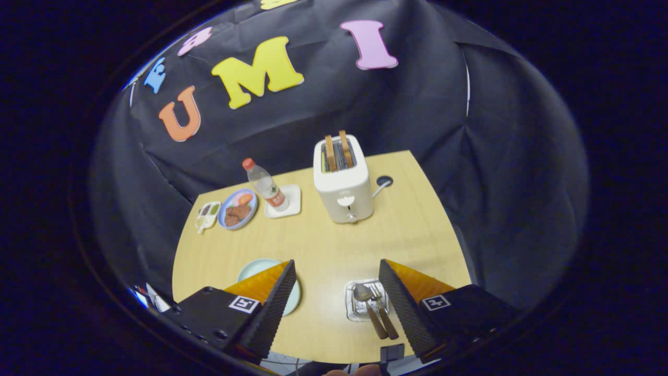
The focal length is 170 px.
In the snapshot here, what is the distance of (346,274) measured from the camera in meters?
0.36

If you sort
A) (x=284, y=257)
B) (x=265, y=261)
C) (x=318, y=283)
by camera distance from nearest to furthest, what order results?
1. (x=318, y=283)
2. (x=265, y=261)
3. (x=284, y=257)

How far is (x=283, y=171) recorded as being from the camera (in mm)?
789

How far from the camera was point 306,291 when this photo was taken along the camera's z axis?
1.114 ft

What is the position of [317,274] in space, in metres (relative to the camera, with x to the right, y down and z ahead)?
(-0.055, 0.238, 0.373)

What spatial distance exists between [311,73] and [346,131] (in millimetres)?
323

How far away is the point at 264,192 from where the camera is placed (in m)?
0.45

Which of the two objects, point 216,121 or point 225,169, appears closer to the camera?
point 216,121

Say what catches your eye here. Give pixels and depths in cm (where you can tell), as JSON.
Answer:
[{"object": "fork", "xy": [380, 305], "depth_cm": 27.1}, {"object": "small sauce dish", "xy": [207, 214], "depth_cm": 57.8}, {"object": "water bottle", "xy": [266, 186]}, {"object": "wire cutlery holder", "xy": [354, 309]}, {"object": "white toaster", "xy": [343, 182], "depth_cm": 34.8}, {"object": "pale blue-green plate", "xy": [257, 269]}]

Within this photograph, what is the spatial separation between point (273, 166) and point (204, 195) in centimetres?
48.0

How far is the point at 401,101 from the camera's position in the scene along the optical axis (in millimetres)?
554

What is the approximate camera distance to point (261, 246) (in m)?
0.46

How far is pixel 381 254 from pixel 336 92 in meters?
0.63

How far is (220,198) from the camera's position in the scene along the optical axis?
0.66 meters

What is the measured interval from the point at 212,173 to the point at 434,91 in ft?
3.87

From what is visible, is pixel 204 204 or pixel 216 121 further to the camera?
pixel 204 204

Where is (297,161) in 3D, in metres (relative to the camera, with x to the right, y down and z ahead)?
(-0.193, -0.163, 0.752)

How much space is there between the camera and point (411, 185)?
50.8 centimetres
